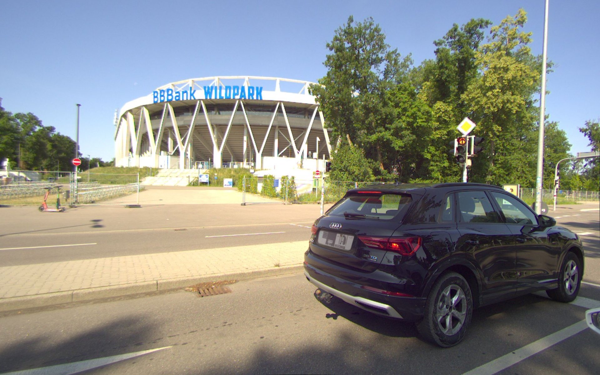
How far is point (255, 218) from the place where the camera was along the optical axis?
1549 centimetres

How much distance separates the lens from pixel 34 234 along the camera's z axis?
9725 millimetres

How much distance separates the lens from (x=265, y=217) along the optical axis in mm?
15721

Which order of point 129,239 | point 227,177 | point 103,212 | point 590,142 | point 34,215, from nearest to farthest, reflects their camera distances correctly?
point 129,239 → point 34,215 → point 103,212 → point 227,177 → point 590,142

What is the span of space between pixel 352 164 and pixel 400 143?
17.7ft

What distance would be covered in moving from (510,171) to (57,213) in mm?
55556

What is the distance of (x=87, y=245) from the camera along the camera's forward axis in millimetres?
7748

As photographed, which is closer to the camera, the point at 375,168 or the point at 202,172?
the point at 375,168

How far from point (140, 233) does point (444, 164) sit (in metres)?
37.5

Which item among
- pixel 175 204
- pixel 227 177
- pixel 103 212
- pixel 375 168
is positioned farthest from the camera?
pixel 227 177

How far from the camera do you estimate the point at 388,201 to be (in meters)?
3.31

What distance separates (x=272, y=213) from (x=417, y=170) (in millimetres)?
26232

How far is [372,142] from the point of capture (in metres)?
31.9

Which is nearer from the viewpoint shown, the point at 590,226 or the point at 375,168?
the point at 590,226

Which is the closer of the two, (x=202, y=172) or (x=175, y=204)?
(x=175, y=204)

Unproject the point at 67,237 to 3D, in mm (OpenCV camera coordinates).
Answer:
(-6979, 1370, 9134)

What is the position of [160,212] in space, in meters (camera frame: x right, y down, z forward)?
(-7.45, 1.15, 16.21)

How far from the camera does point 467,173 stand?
4322 centimetres

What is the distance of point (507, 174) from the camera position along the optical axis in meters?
45.1

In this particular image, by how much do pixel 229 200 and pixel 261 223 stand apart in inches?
462

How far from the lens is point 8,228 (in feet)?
34.4

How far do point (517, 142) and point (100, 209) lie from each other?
2021 inches

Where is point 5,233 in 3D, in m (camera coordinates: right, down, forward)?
(-9.55, 1.35, 9.89)
